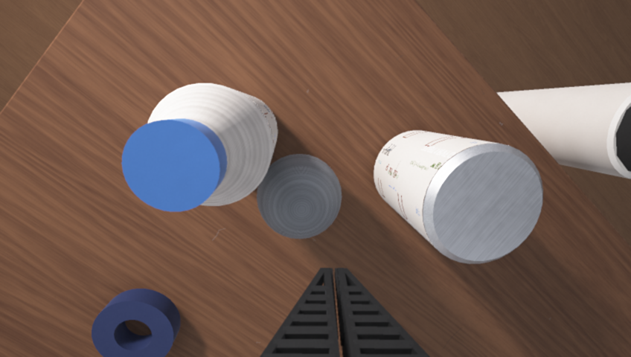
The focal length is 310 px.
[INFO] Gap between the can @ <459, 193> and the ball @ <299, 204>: 3.5 cm
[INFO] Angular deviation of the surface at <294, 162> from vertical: 24°
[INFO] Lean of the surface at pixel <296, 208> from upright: 82°
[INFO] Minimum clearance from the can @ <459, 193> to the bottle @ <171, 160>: 8.9 cm
